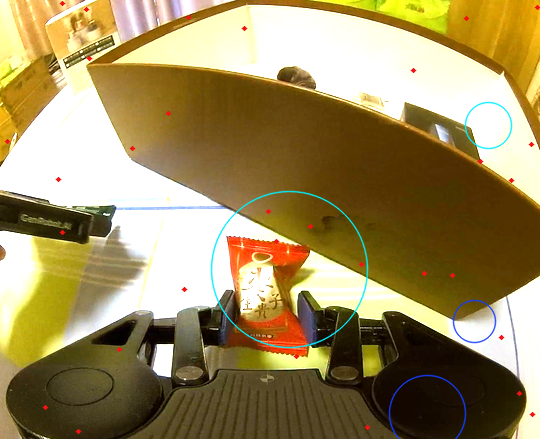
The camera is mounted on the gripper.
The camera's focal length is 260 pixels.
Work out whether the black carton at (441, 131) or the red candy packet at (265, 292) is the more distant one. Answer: black carton
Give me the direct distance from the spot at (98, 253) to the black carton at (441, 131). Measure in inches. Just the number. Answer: 12.4
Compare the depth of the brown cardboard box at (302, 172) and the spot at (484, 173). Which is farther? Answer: brown cardboard box at (302, 172)
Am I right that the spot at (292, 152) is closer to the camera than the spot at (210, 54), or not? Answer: Yep
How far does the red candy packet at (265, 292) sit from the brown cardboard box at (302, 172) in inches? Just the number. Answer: 2.4
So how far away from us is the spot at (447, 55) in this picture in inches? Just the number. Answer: 7.8
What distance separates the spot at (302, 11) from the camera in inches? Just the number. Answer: 9.8
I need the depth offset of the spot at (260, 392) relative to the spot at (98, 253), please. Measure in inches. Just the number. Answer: -5.4
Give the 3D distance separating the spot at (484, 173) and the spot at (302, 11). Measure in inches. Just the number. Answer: 11.9
